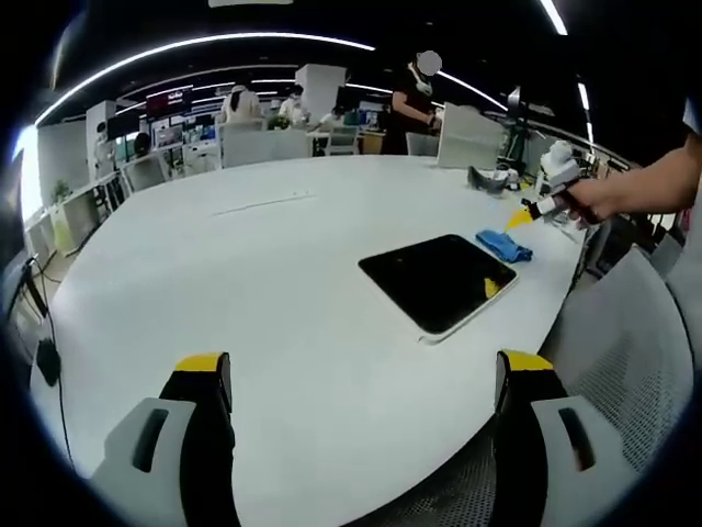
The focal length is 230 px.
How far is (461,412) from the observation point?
0.550 ft

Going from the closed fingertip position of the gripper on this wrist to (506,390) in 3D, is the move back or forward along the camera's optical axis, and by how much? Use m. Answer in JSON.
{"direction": "back", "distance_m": 0.051}

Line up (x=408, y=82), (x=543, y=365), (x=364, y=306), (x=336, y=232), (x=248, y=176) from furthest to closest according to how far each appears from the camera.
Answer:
(x=408, y=82), (x=248, y=176), (x=336, y=232), (x=364, y=306), (x=543, y=365)

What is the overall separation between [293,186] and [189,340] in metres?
0.57

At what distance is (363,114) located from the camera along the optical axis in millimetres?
4160

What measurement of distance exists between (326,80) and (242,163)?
5.23 m

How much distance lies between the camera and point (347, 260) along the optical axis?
13.93 inches

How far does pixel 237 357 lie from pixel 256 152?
112.8 centimetres

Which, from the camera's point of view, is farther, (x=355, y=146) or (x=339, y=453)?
(x=355, y=146)

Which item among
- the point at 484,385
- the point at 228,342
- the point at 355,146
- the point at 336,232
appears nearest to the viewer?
the point at 484,385

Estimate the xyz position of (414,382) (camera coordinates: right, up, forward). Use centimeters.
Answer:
(5.1, -10.9, 19.6)

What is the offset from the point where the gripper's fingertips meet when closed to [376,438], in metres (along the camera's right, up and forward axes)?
(0.016, -0.089, 0.026)

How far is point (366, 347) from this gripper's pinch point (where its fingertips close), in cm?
11.0

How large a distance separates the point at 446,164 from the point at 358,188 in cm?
75.1

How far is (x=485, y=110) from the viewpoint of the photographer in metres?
4.18

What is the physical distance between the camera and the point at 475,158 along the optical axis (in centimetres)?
124.1

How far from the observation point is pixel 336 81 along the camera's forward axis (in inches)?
172.19

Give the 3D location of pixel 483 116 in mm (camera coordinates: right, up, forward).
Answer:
(764, 933, 1075)

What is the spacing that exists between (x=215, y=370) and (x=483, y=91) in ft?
21.43

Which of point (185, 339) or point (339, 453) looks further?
point (185, 339)

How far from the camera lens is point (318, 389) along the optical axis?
18.6 centimetres

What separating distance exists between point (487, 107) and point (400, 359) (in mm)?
6440

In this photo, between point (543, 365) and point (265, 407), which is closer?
point (543, 365)

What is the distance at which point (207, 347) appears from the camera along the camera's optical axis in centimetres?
20.3

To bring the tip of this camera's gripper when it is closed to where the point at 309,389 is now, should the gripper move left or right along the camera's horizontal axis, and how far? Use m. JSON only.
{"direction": "left", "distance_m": 0.043}

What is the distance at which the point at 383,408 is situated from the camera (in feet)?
0.57

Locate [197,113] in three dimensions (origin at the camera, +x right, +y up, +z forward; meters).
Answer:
(-3.516, 3.308, 3.246)
